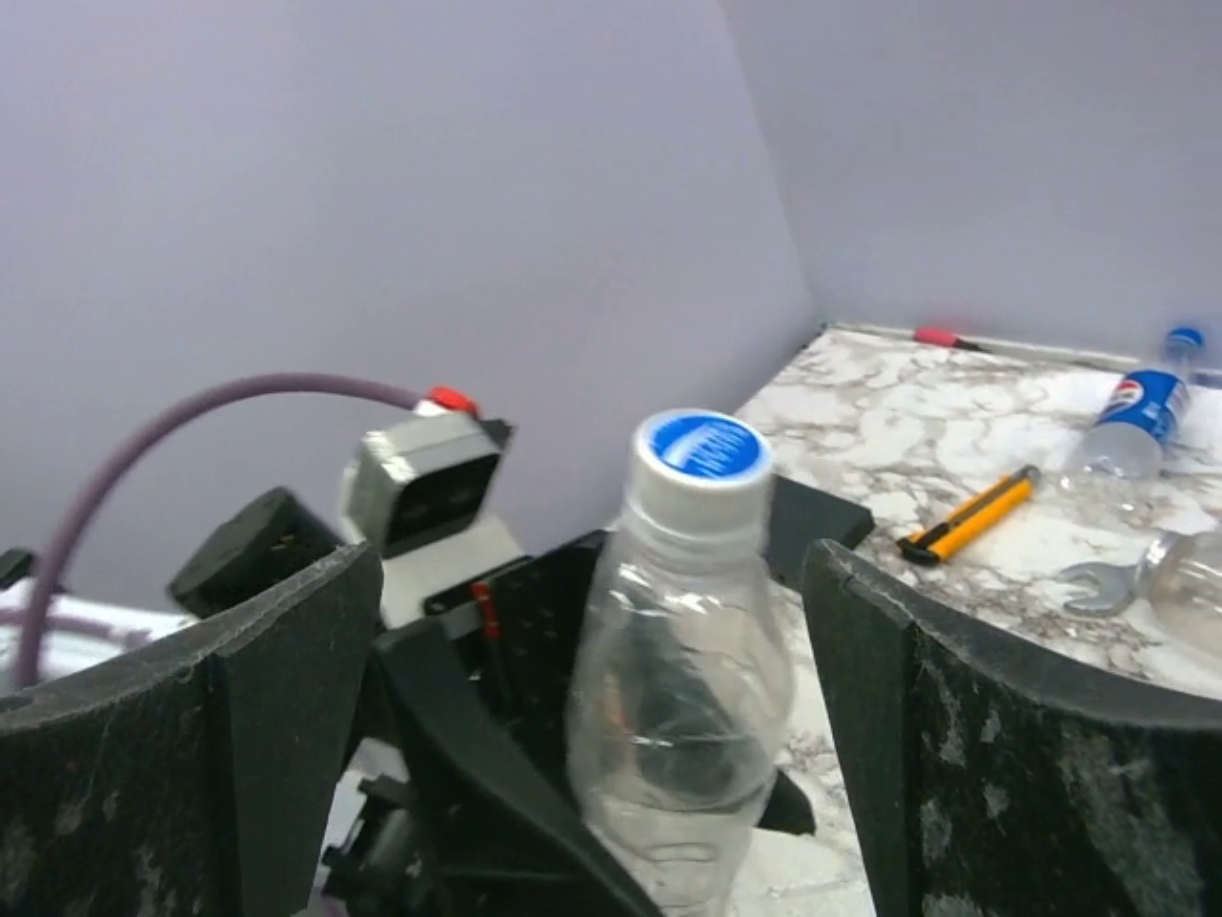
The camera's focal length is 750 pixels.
Assess: is the cap at pixel <697, 495> narrow enough for a finger spread of 1 cm?
Answer: no
which way does the cap at pixel <697, 495> move in the image to get to the bottle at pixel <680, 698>, up or down?
Answer: down
